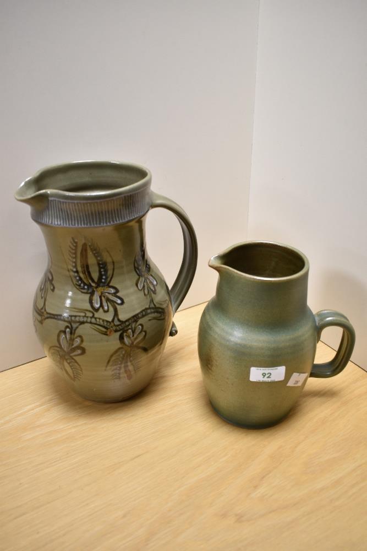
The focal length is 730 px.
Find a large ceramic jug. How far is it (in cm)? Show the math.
Position in the image: (103, 276)
Edges: (91, 161), (116, 400)
Apparent size = √((116 − 91)² + (400 − 161)²) = 240 px
Physical size ≈ 26.2 cm
Depth = focal length × physical size ÷ apparent size = 730 × 26.2 ÷ 240 = 79.7 cm
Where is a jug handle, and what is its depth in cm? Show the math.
Position in the image: (187, 253)
Edges: (173, 201), (176, 333)
Apparent size = √((176 − 173)² + (333 − 201)²) = 132 px
Physical size ≈ 16.1 cm
Depth = focal length × physical size ÷ apparent size = 730 × 16.1 ÷ 132 = 89.0 cm
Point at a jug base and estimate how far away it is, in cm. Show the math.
Position in the image: (247, 425)
Edges: (217, 414), (282, 420)
Apparent size = √((282 − 217)² + (420 − 414)²) = 65 px
Physical size ≈ 7.5 cm
Depth = focal length × physical size ÷ apparent size = 730 × 7.5 ÷ 65 = 84.2 cm
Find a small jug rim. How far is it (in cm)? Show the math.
Position in the image: (254, 277)
Edges: (210, 258), (308, 263)
Apparent size = √((308 − 210)² + (263 − 258)²) = 98 px
Physical size ≈ 10.5 cm
Depth = focal length × physical size ÷ apparent size = 730 × 10.5 ÷ 98 = 78.2 cm
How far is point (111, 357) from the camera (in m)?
0.79
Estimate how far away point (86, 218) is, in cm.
73.7
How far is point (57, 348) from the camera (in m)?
0.80
